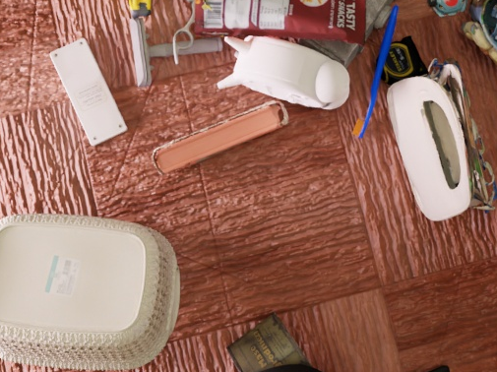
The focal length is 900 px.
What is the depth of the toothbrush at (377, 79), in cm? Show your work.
Opposite edges: (397, 7), (358, 138)
Real size parallel to the image plane ≈ 17.8 cm
Apparent size = sqrt((397 - 358)^2 + (138 - 7)^2) = 137 px
Distance = focal length * real size / apparent size = 900 * 17.8 / 137 = 116.9 cm
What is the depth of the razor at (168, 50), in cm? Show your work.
Opposite edges: (131, 48), (222, 48)
Real size parallel to the image plane ≈ 12.0 cm
Apparent size = 222 - 131 = 91 px
Distance = focal length * real size / apparent size = 900 * 12.0 / 91 = 118.7 cm
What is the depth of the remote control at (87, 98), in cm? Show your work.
Opposite edges: (66, 45), (110, 139)
Real size parallel to the image plane ≈ 13.6 cm
Apparent size = sqrt((110 - 66)^2 + (139 - 45)^2) = 104 px
Distance = focal length * real size / apparent size = 900 * 13.6 / 104 = 117.7 cm
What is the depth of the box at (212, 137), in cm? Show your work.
Opposite edges: (154, 163), (286, 110)
Real size parallel to the image plane ≈ 18.3 cm
Apparent size = sqrt((286 - 154)^2 + (163 - 110)^2) = 142 px
Distance = focal length * real size / apparent size = 900 * 18.3 / 142 = 116.0 cm
